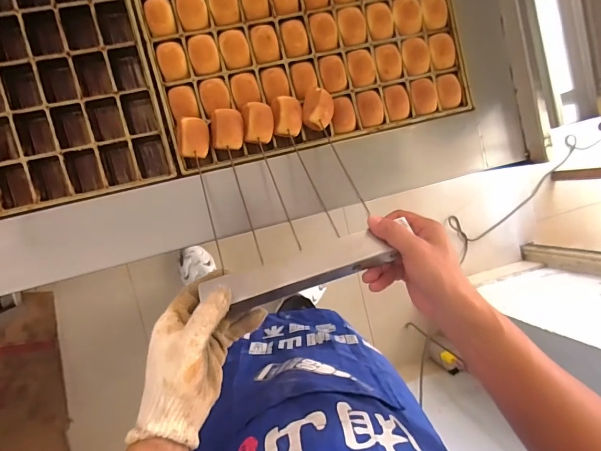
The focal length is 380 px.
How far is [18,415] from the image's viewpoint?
1.263 m

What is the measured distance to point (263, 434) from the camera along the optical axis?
0.412 m

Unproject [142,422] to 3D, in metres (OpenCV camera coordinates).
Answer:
(-0.150, 0.188, 0.357)

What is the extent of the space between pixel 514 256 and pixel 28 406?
1.909 meters

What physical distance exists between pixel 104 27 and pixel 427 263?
0.588 m

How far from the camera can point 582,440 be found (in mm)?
346

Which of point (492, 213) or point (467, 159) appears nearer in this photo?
point (467, 159)

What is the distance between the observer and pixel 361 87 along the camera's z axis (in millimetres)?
615

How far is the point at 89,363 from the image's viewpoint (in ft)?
4.293

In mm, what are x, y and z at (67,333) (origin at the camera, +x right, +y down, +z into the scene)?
(-800, 371, 1291)

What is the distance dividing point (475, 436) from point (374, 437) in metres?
0.882

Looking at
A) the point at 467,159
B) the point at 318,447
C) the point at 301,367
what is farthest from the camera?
the point at 467,159

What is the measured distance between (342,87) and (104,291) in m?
1.115

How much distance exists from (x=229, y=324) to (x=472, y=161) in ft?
1.602

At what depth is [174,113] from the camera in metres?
0.569

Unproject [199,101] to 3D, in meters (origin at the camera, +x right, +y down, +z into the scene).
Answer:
(-0.154, -0.189, 0.575)

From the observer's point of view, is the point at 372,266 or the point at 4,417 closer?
the point at 372,266

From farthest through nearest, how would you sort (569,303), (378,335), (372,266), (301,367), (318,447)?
(378,335) > (569,303) > (301,367) > (372,266) > (318,447)

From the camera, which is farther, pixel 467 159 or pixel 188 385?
pixel 467 159

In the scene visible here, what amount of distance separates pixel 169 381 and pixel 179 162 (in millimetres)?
328

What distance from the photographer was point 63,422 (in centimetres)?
129.3

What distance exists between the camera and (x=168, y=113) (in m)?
0.567

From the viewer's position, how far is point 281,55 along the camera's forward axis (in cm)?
58.8
